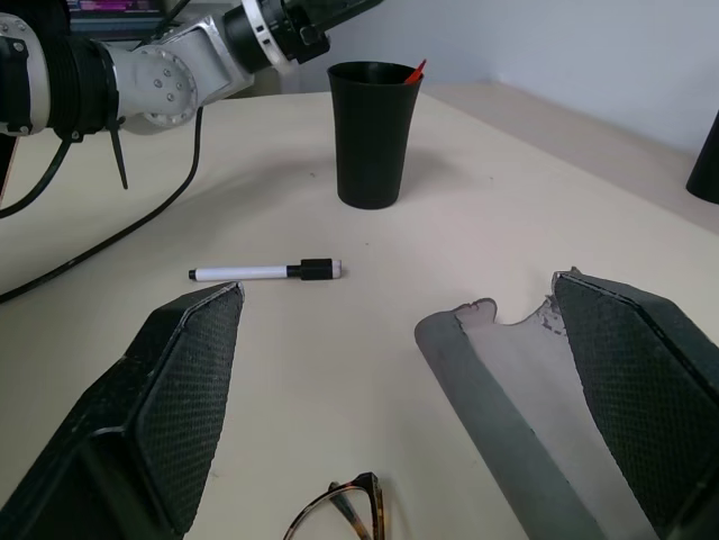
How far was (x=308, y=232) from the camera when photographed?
1.240 feet

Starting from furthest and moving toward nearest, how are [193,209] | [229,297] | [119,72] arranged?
1. [193,209]
2. [119,72]
3. [229,297]

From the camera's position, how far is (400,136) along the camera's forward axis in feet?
1.264

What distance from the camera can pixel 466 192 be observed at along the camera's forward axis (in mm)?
449

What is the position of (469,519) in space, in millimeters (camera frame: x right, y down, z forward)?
(50, 108, 191)

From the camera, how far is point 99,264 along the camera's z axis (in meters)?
0.330

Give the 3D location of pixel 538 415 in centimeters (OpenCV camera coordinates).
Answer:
(9.8, 7.8, 23.6)

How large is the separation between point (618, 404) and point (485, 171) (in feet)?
1.471

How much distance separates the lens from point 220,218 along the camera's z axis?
389 mm

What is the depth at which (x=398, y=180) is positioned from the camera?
0.416 m

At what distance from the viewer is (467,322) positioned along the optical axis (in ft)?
0.929

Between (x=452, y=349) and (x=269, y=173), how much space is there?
29.9cm

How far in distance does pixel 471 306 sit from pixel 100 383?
0.241 metres

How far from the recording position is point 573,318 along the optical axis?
0.304ft

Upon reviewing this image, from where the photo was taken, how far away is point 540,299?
0.311 m

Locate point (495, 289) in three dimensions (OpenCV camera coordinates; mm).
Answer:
(101, 14, 319)

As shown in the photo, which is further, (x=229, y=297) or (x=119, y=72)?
(x=119, y=72)

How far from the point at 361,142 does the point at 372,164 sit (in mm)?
24

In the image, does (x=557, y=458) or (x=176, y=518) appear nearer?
(x=176, y=518)

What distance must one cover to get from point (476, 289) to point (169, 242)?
0.243 metres

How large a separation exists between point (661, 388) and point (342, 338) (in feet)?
0.719

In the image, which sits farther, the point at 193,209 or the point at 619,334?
the point at 193,209

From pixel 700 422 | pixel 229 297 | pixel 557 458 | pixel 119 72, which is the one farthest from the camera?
pixel 119 72
